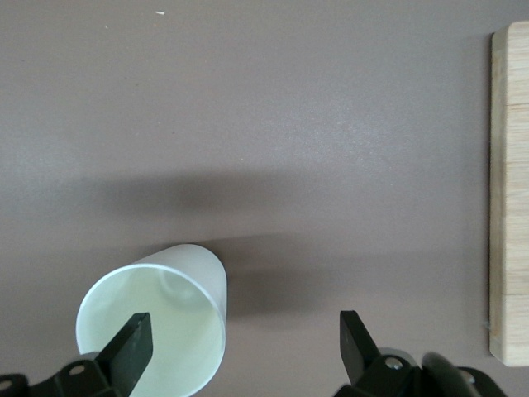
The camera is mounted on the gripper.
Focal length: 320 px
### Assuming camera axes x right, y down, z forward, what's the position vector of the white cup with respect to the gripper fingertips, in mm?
-56, 4, 74

